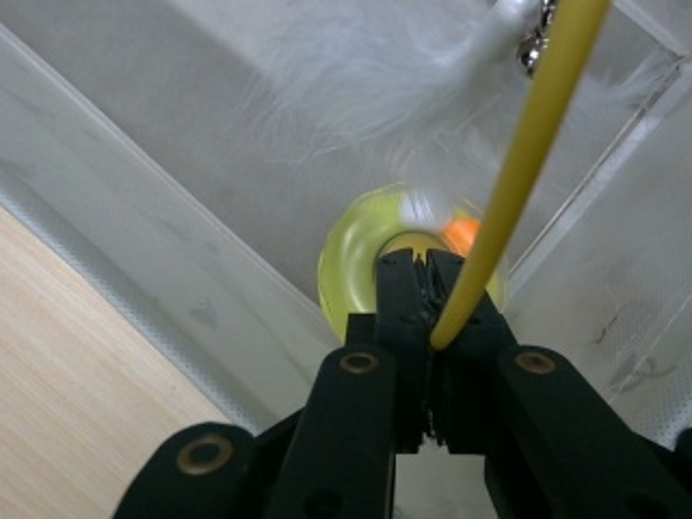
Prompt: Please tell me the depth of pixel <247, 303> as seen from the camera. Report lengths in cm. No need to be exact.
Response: 22 centimeters

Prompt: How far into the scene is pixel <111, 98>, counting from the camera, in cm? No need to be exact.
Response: 32 centimeters

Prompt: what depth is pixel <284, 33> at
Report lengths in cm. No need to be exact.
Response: 31 centimeters

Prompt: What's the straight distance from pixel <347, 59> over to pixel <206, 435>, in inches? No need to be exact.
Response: 11 inches

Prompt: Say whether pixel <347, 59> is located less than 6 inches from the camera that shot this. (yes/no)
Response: no

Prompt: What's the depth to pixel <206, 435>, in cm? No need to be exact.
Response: 6 centimeters

